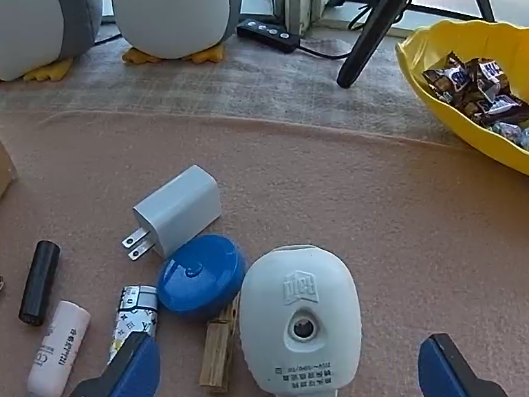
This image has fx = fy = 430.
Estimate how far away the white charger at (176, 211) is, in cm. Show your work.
True span ≈ 6.2 cm
Edge pixels: (129, 249), (215, 181)
Span in pixels = √((215 - 129)² + (249 - 181)²) = 110 px
Depth = focal length · true span / span in pixels = 430 · 6.2 / 110 = 24.2 cm
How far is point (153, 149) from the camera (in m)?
0.303
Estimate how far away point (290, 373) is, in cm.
16.6
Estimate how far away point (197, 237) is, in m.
0.255
